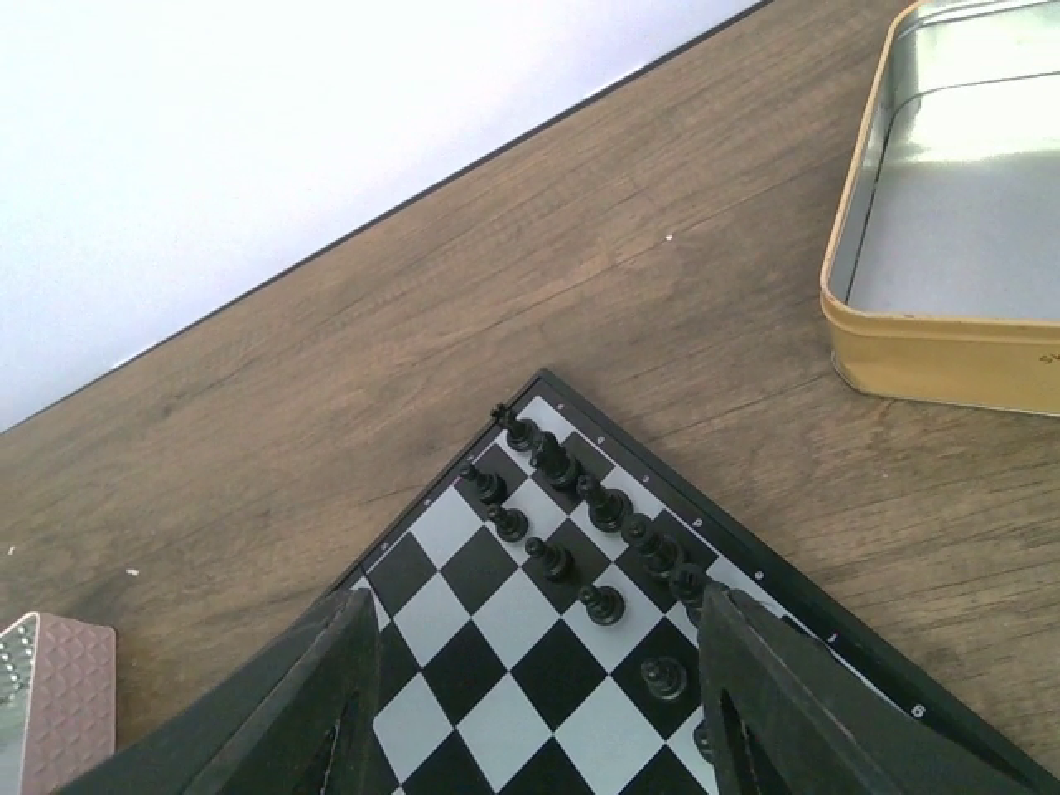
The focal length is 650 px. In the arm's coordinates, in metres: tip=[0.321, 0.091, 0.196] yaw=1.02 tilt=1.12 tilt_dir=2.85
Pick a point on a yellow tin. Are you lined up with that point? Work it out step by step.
Yellow tin: pixel (961, 214)
Where the gripper would land if lowered vertically: (772, 761)
Error right in the image ≈ 0.131 m
Error up in the image ≈ 0.218 m
Image right, in the arm's axes = (cos(yaw), sin(yaw)) = (cos(1.02), sin(1.02)) = (0.523, 0.852)
Image up, in the arm's axes = (-sin(yaw), cos(yaw)) = (-0.852, 0.523)
Move = error right * image right + error up * image up = 0.131 * (0.523, 0.852) + 0.218 * (-0.852, 0.523) = (-0.117, 0.226) m
New position = tip + move = (0.321, 0.091) + (-0.117, 0.226) = (0.204, 0.317) m
Length of the move = sqrt((-0.117)^2 + 0.226^2) = 0.254 m
Lined up (within 0.02 m)? 0.254 >= 0.02, so no
